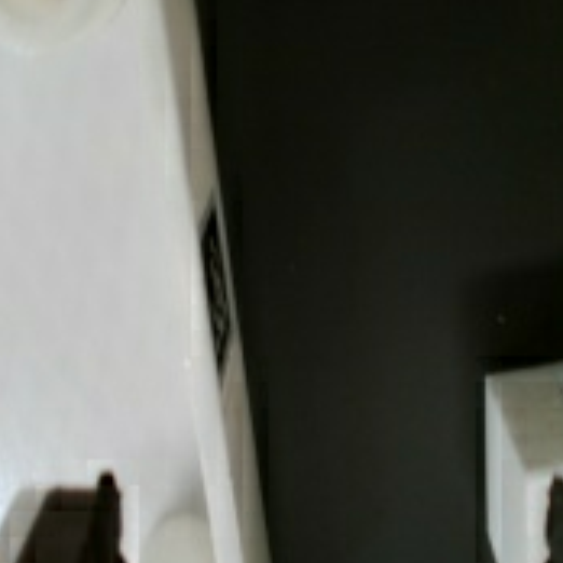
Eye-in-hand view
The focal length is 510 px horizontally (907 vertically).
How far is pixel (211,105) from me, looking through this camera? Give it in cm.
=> 13.7
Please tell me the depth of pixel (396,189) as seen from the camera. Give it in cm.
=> 13.9
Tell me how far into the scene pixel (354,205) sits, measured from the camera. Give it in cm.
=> 14.1
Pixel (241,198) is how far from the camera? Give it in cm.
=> 14.1
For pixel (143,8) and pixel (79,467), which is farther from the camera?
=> pixel (79,467)
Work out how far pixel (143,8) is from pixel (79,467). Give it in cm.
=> 8.9
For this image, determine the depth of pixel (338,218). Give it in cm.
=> 14.2
